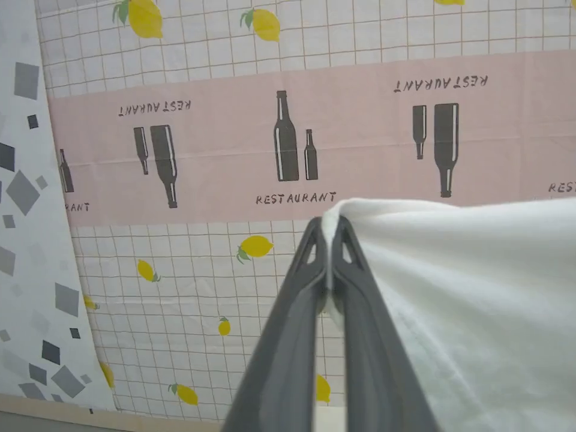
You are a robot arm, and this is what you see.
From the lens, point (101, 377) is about 33.7 inches away.
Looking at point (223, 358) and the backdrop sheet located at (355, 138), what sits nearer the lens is the backdrop sheet located at (355, 138).
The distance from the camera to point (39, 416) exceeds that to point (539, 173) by 17.2 inches.
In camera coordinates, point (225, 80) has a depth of 23.9 inches.
